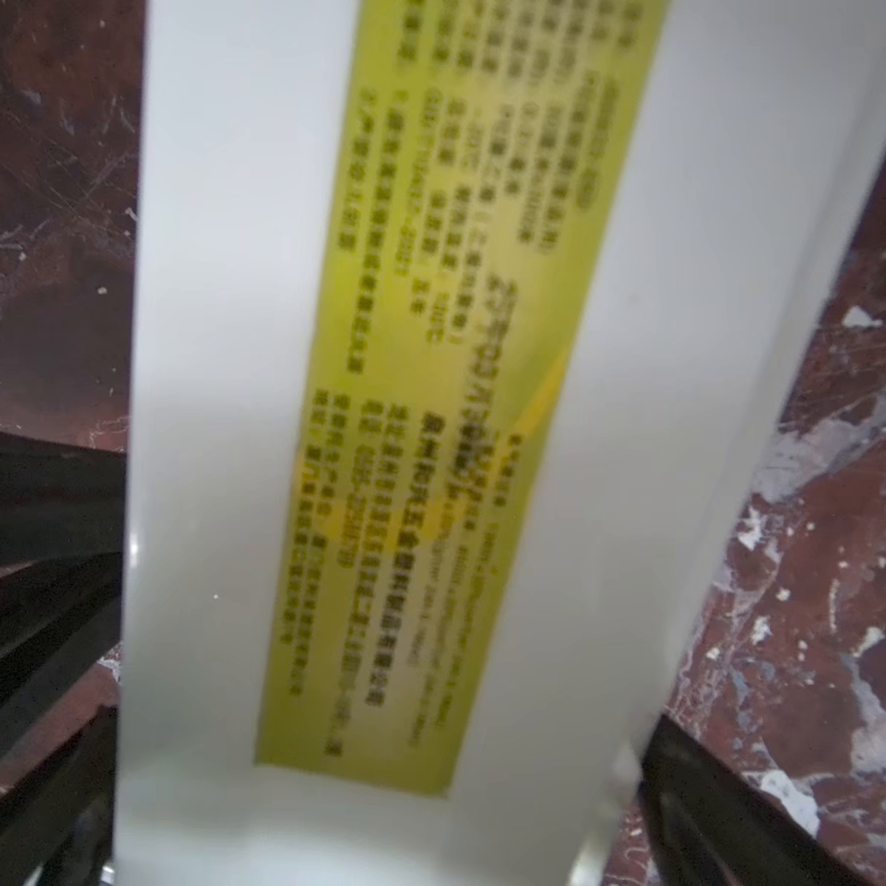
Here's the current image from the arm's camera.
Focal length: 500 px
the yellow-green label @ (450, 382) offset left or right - Right 0.009 meters.
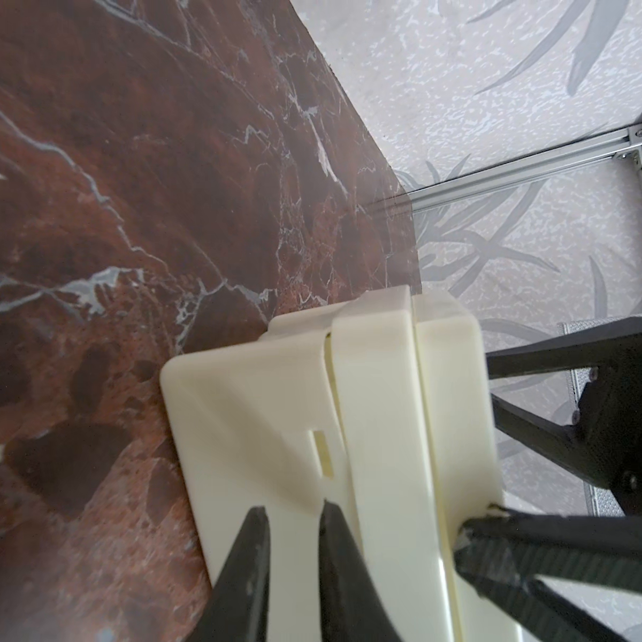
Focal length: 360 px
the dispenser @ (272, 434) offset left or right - Left 0.007 meters.
